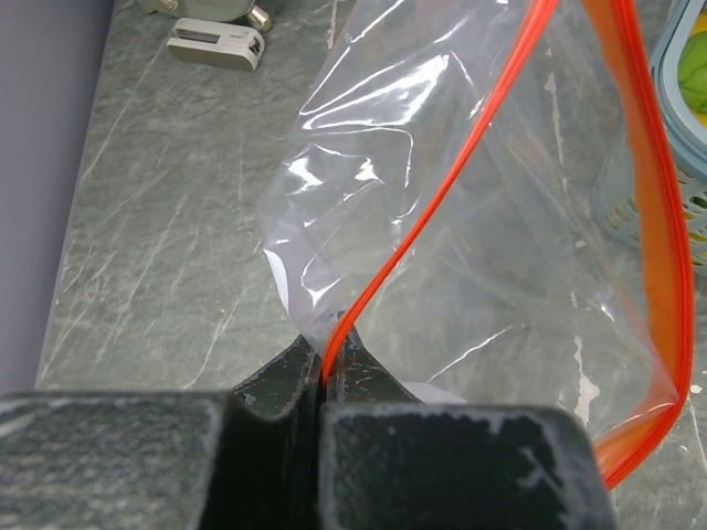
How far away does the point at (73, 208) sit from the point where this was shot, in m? Roughly 0.479 meters from the viewpoint.
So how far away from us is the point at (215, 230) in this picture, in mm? Roughly 434 millimeters from the viewpoint.
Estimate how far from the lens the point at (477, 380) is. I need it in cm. 36.1 centimeters, roughly.
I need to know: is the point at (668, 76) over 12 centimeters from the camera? yes
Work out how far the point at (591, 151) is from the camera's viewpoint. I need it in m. About 0.398 meters.
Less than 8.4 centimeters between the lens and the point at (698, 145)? no
